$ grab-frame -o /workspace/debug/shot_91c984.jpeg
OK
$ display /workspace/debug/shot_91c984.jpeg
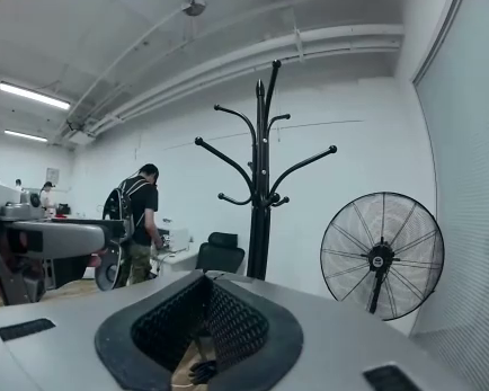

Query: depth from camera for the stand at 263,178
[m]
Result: about 0.47m
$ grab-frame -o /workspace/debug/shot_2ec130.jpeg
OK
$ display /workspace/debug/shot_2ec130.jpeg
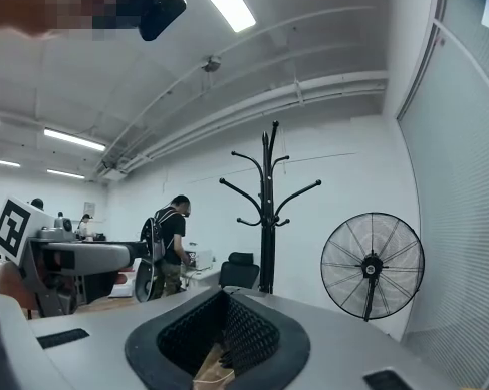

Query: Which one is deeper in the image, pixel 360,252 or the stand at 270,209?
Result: pixel 360,252
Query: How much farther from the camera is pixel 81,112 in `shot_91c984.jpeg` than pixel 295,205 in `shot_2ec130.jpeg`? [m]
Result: 0.62m
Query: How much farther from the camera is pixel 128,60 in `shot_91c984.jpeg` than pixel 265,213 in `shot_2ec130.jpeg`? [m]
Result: 1.31m
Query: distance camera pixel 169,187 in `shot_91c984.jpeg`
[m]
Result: about 2.20m
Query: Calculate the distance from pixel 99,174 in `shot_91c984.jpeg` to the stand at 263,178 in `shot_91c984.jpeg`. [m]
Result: about 4.20m
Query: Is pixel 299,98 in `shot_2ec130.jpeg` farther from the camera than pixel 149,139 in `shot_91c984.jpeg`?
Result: no
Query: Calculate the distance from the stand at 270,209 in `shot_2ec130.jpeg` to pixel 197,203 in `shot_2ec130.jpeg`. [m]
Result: about 2.01m
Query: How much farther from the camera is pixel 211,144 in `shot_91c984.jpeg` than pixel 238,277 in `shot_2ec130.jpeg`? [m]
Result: 0.39m
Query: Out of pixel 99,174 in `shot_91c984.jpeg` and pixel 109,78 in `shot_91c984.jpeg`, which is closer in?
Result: pixel 109,78 in `shot_91c984.jpeg`
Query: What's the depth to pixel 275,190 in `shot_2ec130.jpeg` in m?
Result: about 1.91m
